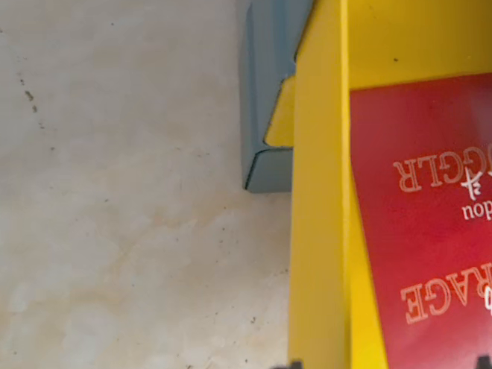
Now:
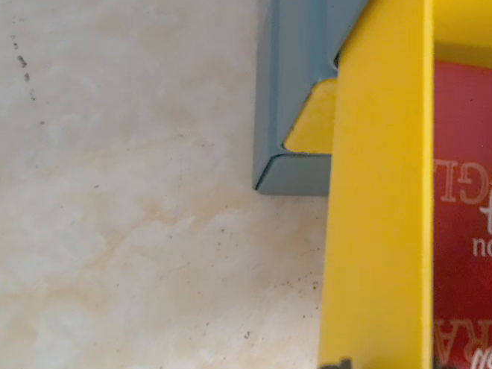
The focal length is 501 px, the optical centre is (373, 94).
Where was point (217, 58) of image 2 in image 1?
[205, 76]
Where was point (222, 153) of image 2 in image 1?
[217, 161]
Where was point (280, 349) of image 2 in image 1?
[284, 330]
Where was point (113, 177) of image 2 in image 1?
[121, 191]
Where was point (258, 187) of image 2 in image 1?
[247, 186]
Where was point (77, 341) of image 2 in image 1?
[101, 338]
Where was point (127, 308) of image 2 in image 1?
[143, 305]
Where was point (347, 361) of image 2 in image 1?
on the gripper
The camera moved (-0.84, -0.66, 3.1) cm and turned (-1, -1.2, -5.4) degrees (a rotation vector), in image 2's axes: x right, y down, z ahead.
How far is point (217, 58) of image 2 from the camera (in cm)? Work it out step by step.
Same point in image 1: (205, 76)
Lens distortion: small
Without the rotation = (205, 76) rotated by (1, 1.2, 5.4) degrees = (219, 52)
Disparity in y = 52 − 58 = -6 px, too small to triangulate
Depth by eye ≈ 28.8 cm
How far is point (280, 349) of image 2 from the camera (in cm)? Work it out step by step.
Same point in image 1: (284, 330)
Lens distortion: small, but non-square pixels can throw off triangulation
Depth by eye ≈ 24.9 cm
